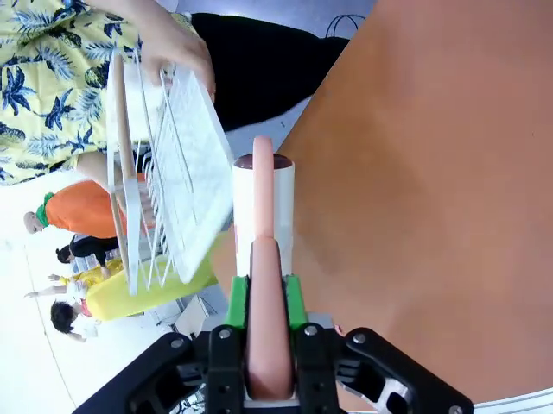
farther one between the spot at column 393, row 360 and the spot at column 261, row 197	spot at column 261, row 197
the spot at column 11, row 253 depth (centimetres)	356.5
real distance the spot at column 261, row 197 to the spot at column 489, row 352 (centimetres)	40.9
nearer of the spot at column 489, row 352 and the spot at column 365, row 292	spot at column 489, row 352
